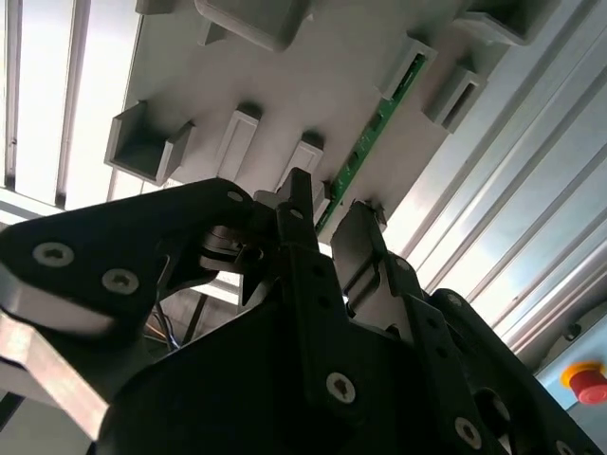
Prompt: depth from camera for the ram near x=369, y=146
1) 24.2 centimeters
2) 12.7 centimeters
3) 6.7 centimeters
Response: 1)

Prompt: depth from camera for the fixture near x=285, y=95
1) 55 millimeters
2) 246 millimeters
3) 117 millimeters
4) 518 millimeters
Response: 2)

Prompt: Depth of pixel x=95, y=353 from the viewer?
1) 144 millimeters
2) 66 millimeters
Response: 2)

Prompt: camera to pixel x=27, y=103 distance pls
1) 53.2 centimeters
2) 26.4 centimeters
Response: 2)

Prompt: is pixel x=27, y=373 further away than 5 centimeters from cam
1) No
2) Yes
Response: 2)

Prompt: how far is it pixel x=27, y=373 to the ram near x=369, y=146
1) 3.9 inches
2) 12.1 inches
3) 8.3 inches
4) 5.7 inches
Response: 3)

